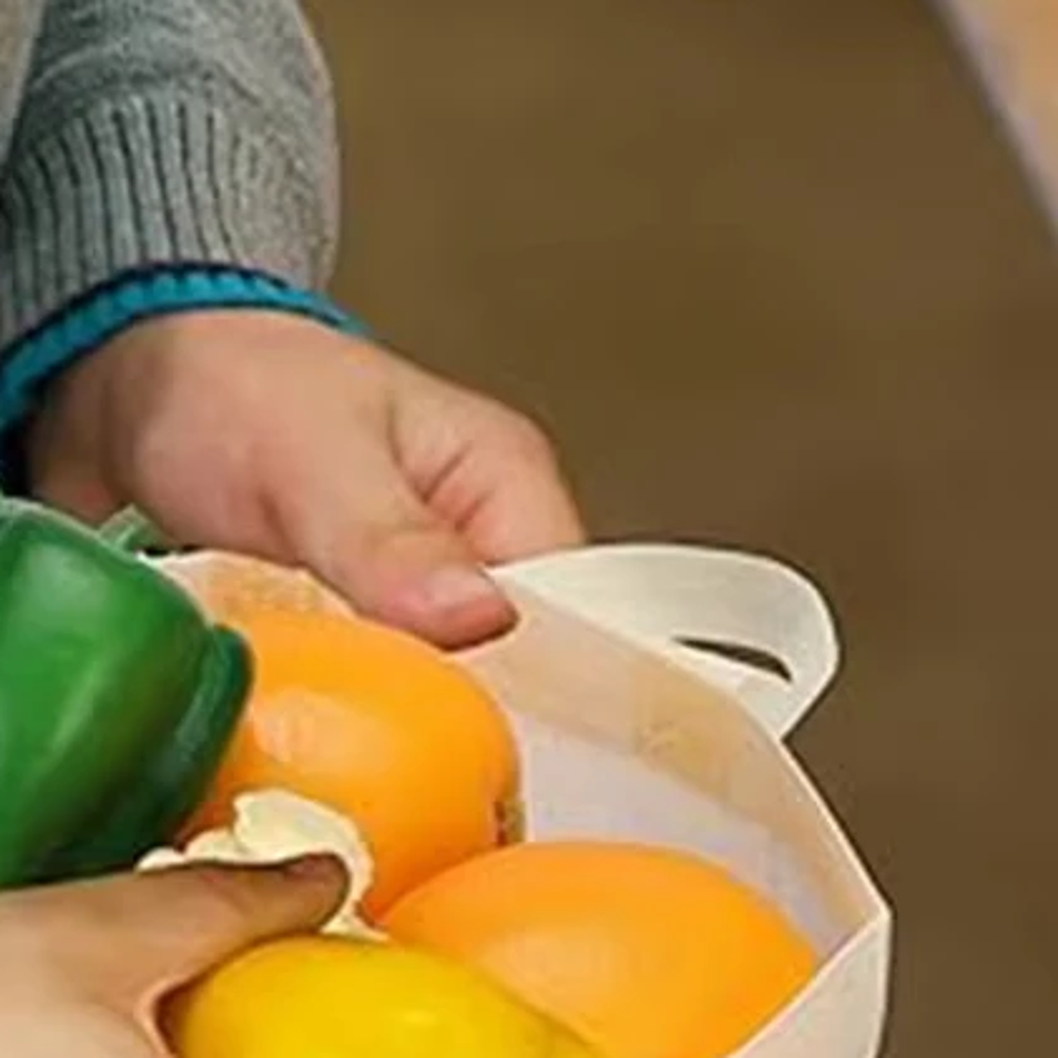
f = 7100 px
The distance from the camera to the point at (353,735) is 4.4 feet.
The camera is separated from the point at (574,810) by 4.7 feet.
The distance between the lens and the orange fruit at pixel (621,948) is 4.2 feet.
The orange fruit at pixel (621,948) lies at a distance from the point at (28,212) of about 1.0 feet.
